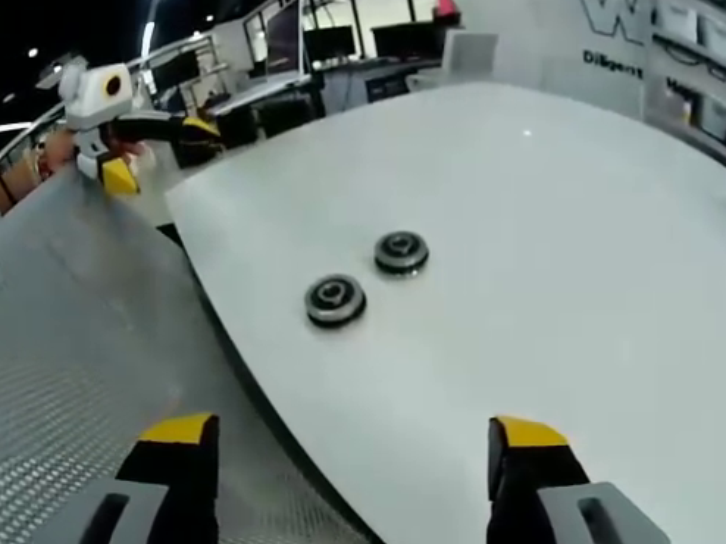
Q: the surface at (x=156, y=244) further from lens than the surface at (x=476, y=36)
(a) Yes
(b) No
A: (b)
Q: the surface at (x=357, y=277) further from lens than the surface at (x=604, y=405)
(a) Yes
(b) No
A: (a)
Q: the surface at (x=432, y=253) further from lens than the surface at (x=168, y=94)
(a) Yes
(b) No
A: (b)
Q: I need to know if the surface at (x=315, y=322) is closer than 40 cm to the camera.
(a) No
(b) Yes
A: (b)
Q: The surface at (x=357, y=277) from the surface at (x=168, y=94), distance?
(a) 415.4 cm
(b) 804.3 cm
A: (a)
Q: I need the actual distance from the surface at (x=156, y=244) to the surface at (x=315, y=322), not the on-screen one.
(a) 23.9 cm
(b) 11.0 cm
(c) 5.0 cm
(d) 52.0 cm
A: (a)
